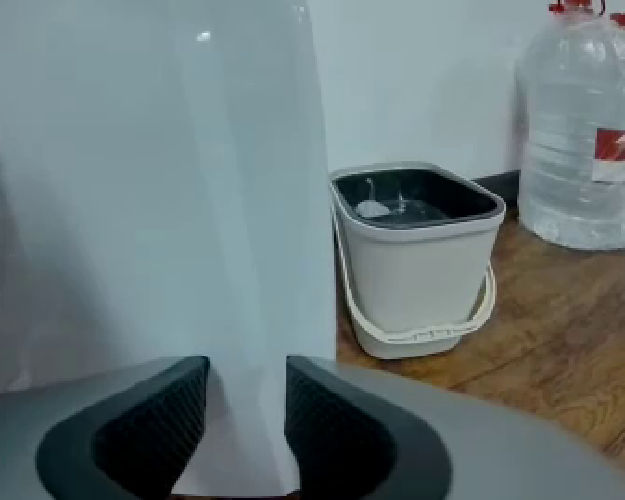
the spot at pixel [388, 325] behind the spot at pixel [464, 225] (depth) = 62 millimeters.
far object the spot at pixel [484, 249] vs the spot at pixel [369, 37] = The spot at pixel [369, 37].
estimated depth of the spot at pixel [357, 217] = 281 millimeters.
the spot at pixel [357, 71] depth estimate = 464 millimeters.
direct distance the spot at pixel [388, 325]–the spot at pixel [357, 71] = 437 millimeters.
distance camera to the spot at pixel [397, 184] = 462 millimeters.
